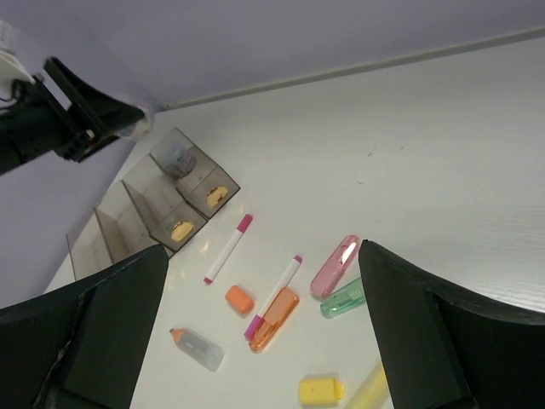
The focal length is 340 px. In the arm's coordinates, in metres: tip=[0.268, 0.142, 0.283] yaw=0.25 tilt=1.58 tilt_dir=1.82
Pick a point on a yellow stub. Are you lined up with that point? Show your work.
Yellow stub: at (326, 391)
Where the gripper would land if it went straight down: (398, 379)
Gap right in the image ≈ -0.068 m
Gap up in the image ≈ -0.006 m
Image right, in the arm's axes = (cos(yaw), sin(yaw)) = (cos(0.25), sin(0.25)) = (0.969, 0.247)
Image up, in the arm's axes = (-sin(yaw), cos(yaw)) = (-0.247, 0.969)
Move = gap right × image right + gap up × image up = -0.068 × (0.969, 0.247) + (-0.006) × (-0.247, 0.969) = (-0.064, -0.023) m
Goal = tip + move = (0.268, 0.142) + (-0.064, -0.023) = (0.204, 0.119) m
Length of the move = √((-0.064)² + (-0.023)²) = 0.068 m
Lined up (within 0.02 m)? 0.068 ≥ 0.02, so no
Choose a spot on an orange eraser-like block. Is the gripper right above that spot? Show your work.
Orange eraser-like block: at (237, 297)
Where the gripper would land if it went straight down: (398, 379)
Gap right in the image ≈ -0.180 m
Gap up in the image ≈ 0.116 m
Image right, in the arm's axes = (cos(yaw), sin(yaw)) = (cos(0.25), sin(0.25)) = (0.969, 0.247)
Image up, in the arm's axes = (-sin(yaw), cos(yaw)) = (-0.247, 0.969)
Move = gap right × image right + gap up × image up = -0.180 × (0.969, 0.247) + 0.116 × (-0.247, 0.969) = (-0.203, 0.068) m
Goal = tip + move = (0.268, 0.142) + (-0.203, 0.068) = (0.065, 0.210) m
Length of the move = √((-0.203)² + 0.068²) = 0.214 m
Lined up (within 0.02 m)? 0.214 ≥ 0.02, so no
